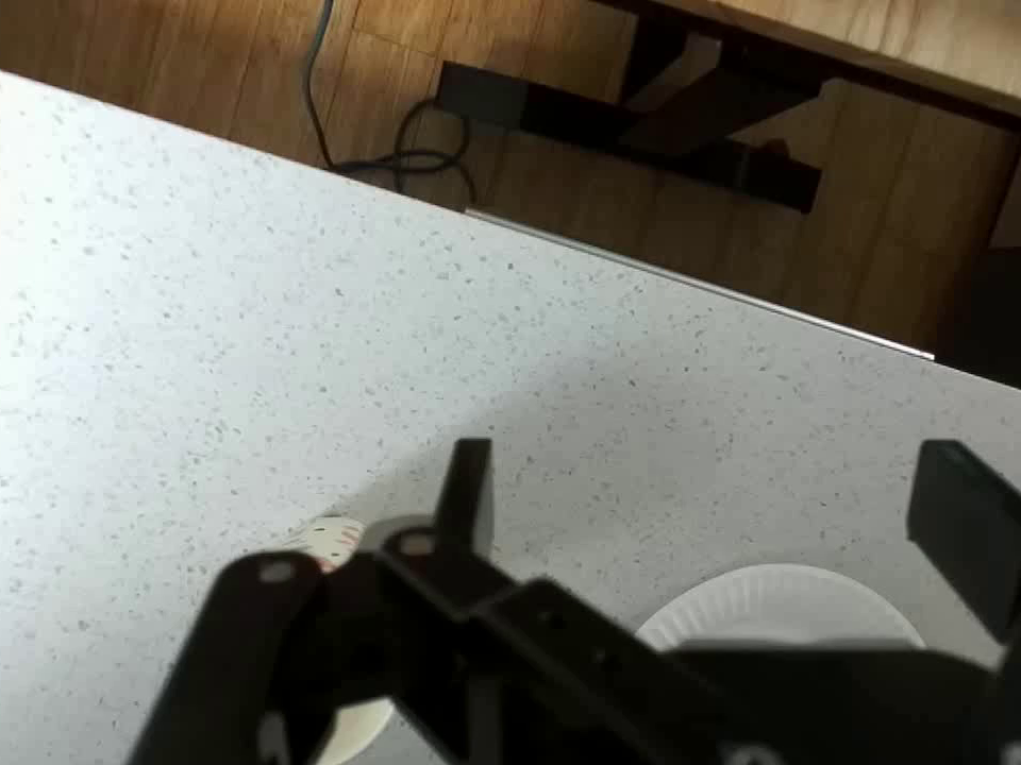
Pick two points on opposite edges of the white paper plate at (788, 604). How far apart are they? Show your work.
Actual span: about 13.6 cm
Edge pixels: (661, 607), (890, 605)
Apparent span = sqrt((890 - 661)^2 + (607 - 605)^2) = 229 px
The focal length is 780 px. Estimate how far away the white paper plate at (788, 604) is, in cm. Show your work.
Depth = focal length * actual span / apparent span = 780 * 13.6 / 229 = 46.3 cm
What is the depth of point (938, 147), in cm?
136.7
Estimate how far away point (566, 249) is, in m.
0.407
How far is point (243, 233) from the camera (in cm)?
38.3
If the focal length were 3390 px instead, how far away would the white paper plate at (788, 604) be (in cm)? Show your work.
Depth = focal length * actual span / apparent span = 3390 * 13.6 / 229 = 201.3 cm
